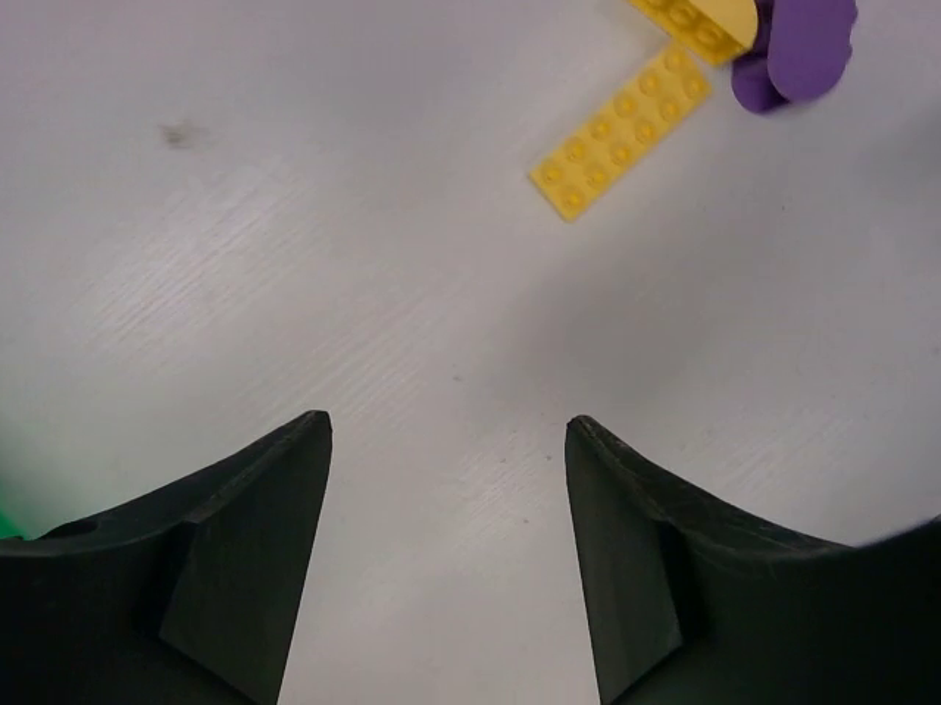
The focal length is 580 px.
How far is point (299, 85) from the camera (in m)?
0.27
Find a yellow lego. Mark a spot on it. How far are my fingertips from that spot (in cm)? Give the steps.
Where the fingertips would meet: at (443, 427), depth ≈ 14.9 cm
Yellow lego: at (668, 88), depth ≈ 28.1 cm
Ahead = object depth - fingertip depth = 28.1 - 14.9 = 13.2 cm
Right of the fingertips ≈ 10.6 cm
Down from the fingertips ≈ -15.1 cm
Distance = √(ahead² + right² + down²) = √(13.2² + 10.6² + (-15.1)²) = 22.7 cm
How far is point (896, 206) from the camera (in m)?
0.31
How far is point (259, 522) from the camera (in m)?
0.10
